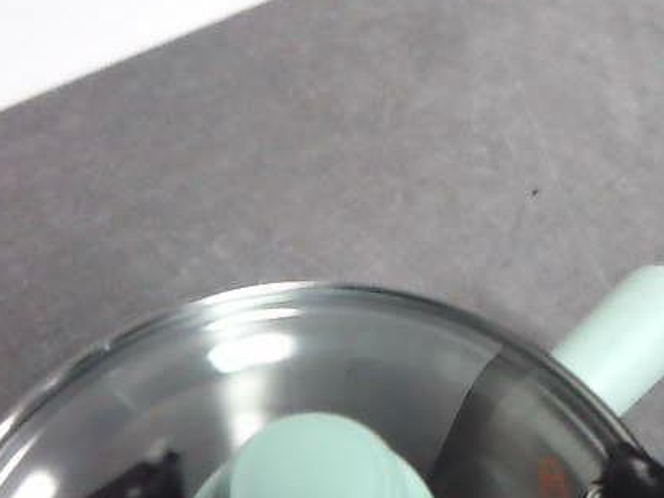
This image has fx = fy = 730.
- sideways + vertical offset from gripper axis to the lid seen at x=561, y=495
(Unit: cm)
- right by 3.6 cm and down by 2.9 cm
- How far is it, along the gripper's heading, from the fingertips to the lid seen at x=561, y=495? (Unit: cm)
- approximately 3.3 cm
